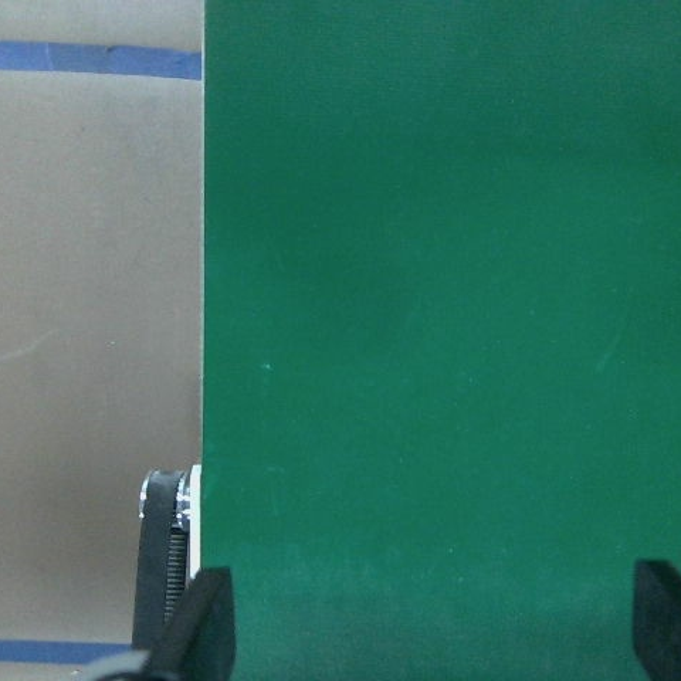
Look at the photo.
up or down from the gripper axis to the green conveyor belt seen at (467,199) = up
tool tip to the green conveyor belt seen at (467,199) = 4.0 in
